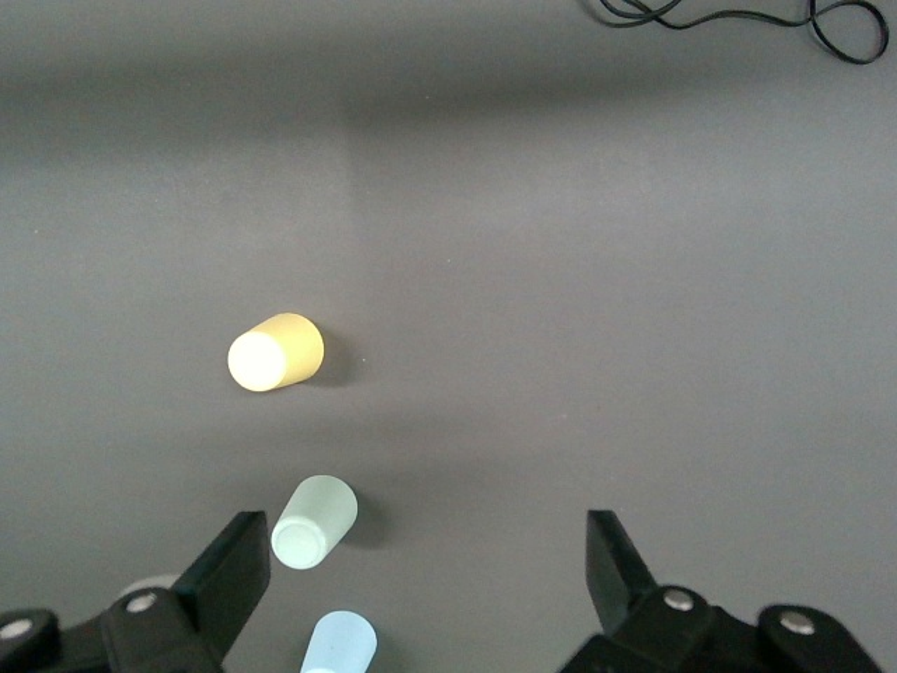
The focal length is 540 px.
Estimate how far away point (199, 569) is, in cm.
11.9
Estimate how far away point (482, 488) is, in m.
0.597
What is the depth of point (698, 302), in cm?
54.9
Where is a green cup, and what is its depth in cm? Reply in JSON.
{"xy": [314, 522], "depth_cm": 52.5}
